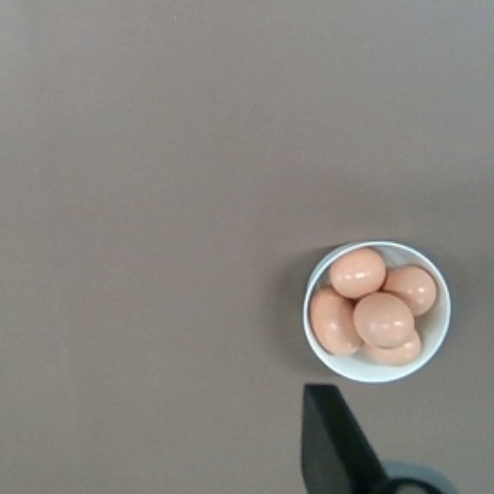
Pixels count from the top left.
So how long's the egg at pixel (330, 311), in centimetres? Leave out the unit.
5.6
Could a parallel gripper set to 5 centimeters close around the egg at pixel (330, 311)?
Yes.
The egg at pixel (330, 311) is how far from the camera, in centimetres? Leave out the unit.
54.0
How far is the egg at pixel (330, 311) located from the white bowl at pixel (356, 367), in centimetres? Leave out the unit.
5.0
